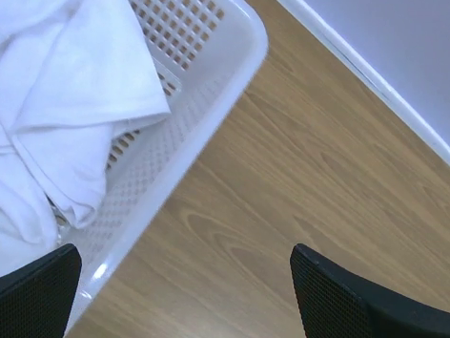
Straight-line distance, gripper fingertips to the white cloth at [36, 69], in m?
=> 0.25
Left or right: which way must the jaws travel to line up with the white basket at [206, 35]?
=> right
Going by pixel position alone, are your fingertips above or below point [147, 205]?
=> below
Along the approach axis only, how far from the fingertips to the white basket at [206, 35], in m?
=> 0.28
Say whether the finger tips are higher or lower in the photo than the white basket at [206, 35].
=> lower
